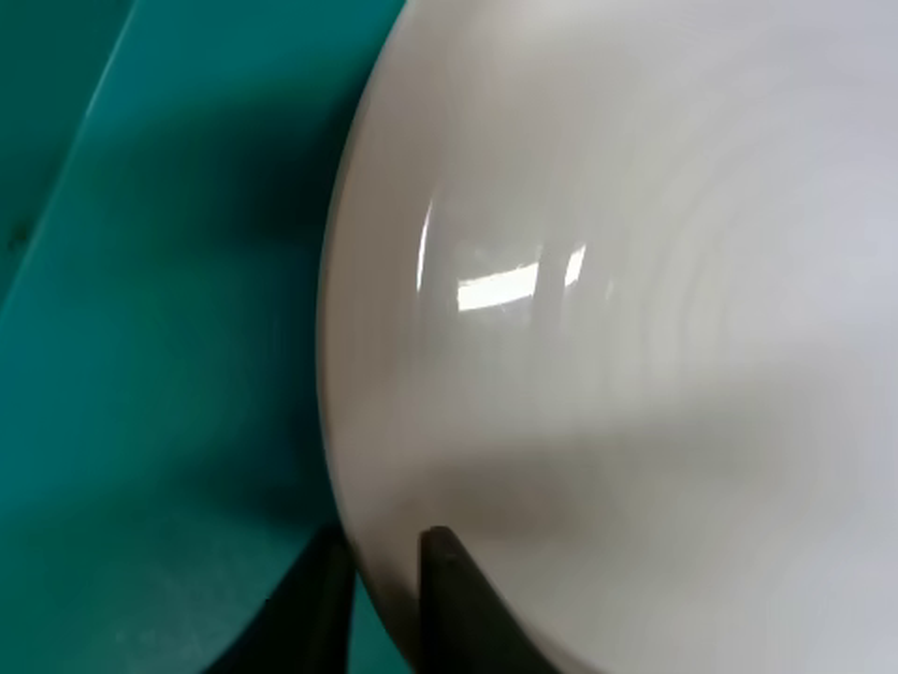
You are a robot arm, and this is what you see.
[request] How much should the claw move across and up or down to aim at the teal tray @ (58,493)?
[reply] 2.2 inches to the left; 0.0 inches up.
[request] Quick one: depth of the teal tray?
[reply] 4.2 inches.
